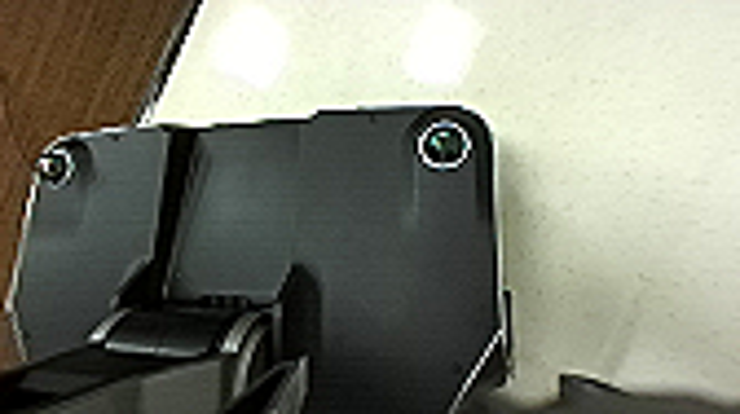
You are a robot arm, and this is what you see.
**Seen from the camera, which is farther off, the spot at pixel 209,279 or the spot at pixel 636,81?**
the spot at pixel 636,81

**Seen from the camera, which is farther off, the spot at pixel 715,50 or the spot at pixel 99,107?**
the spot at pixel 99,107

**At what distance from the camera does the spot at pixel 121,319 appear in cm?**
39.2 cm

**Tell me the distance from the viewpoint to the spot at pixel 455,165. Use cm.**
43.4 cm

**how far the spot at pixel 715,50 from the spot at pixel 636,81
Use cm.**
12.7 cm

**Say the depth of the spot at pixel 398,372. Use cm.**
40.3 cm

